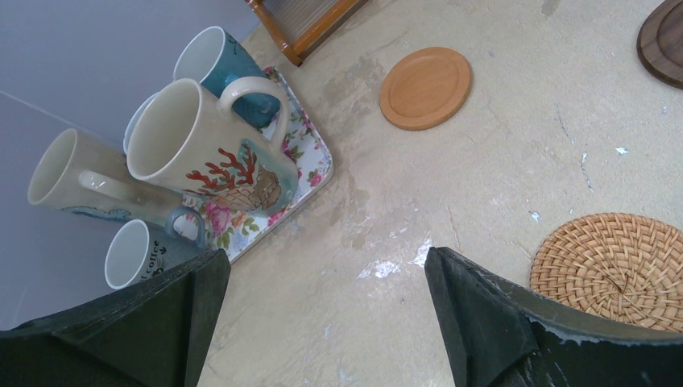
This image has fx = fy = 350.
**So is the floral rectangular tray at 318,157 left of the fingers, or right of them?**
It's left for the floral rectangular tray at 318,157.

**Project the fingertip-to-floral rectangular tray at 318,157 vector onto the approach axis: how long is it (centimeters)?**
Around 20.0 centimeters forward.

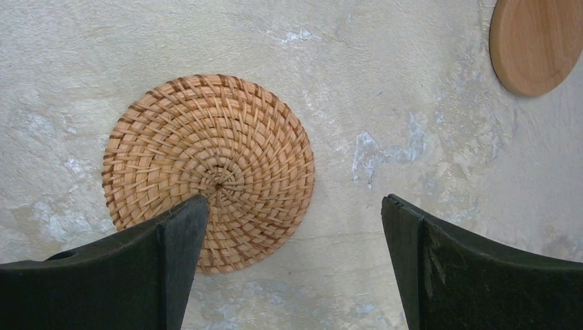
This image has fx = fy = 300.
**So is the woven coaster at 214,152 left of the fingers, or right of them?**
It's left for the woven coaster.

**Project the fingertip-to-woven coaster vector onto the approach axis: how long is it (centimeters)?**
Around 2.0 centimeters forward.

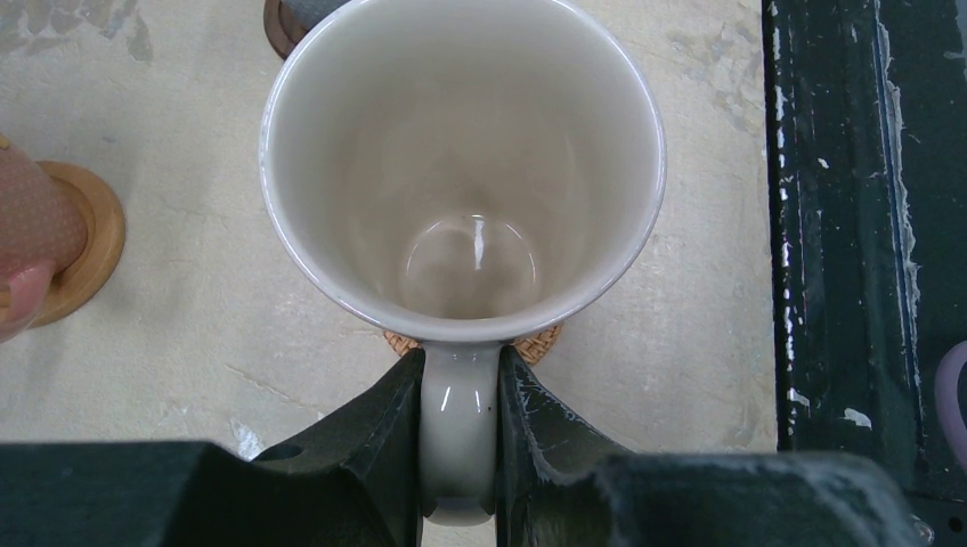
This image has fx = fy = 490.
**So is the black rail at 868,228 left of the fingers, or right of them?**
It's right for the black rail at 868,228.

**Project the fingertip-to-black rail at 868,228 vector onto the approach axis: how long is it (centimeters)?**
Around 11.5 centimeters forward.

